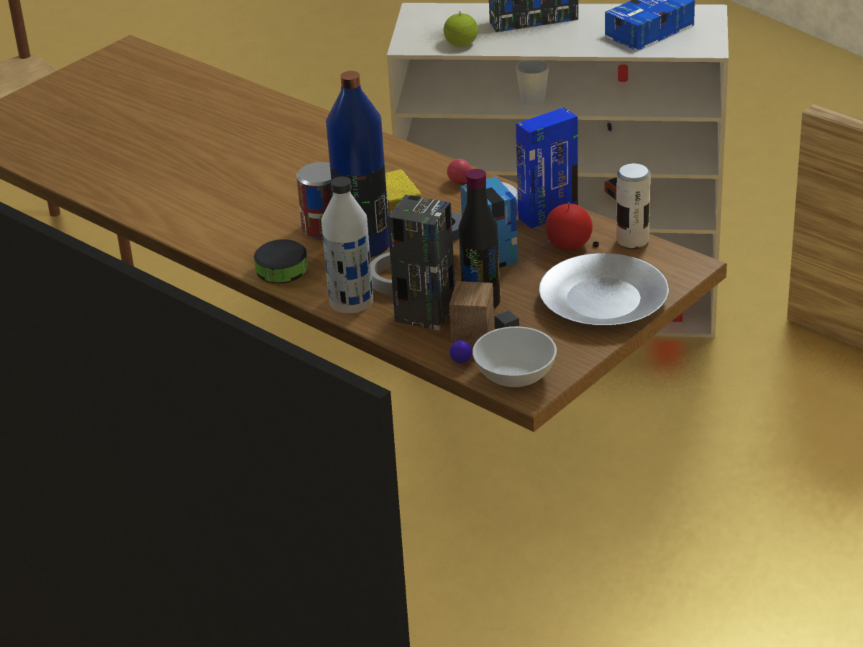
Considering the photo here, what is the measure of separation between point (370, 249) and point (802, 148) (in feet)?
4.610

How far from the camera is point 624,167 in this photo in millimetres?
2972

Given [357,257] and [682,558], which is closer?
[357,257]

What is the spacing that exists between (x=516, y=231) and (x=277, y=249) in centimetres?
38.7

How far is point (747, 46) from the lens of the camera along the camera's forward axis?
5.487 metres

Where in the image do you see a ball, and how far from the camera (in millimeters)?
(460, 351), 2763 millimeters

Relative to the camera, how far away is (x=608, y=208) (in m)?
4.226

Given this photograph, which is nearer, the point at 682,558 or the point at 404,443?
the point at 682,558

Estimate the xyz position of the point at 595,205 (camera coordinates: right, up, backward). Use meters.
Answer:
(0.374, 0.270, -4.239)

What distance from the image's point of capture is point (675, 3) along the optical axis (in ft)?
13.029

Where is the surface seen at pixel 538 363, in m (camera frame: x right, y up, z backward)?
(0.158, -0.059, -2.760)

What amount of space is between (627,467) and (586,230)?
3.447 feet

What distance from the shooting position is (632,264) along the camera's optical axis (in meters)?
2.951

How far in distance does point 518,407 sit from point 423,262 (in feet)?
0.902

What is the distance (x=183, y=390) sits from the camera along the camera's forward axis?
2.650m

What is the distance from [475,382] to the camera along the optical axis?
2.744m

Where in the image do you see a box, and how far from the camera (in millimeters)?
[421,261], 2794 millimeters

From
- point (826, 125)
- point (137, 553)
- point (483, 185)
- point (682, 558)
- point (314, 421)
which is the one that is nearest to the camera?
point (314, 421)

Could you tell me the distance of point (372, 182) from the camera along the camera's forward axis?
2963mm
